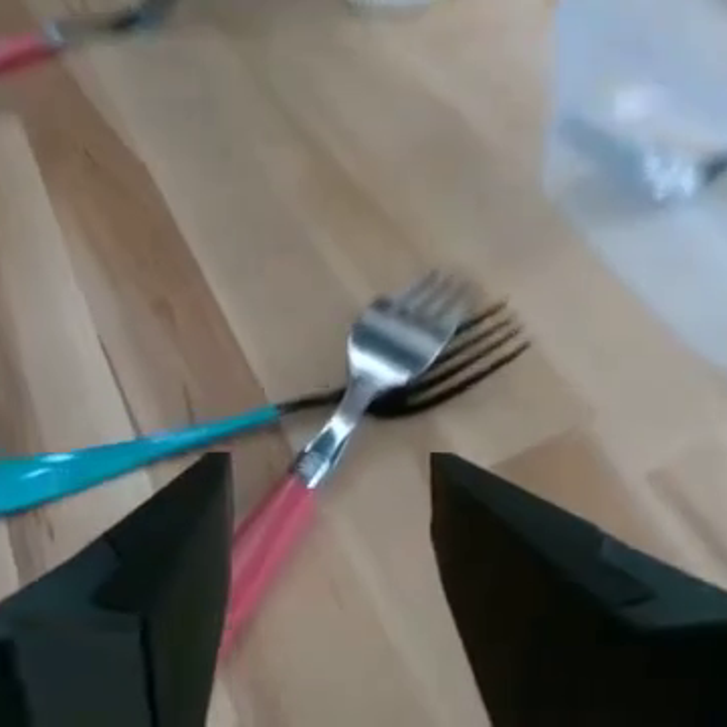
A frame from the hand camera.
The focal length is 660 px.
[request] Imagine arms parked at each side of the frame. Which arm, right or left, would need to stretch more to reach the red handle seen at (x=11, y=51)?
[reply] right
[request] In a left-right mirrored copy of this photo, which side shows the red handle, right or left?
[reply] right
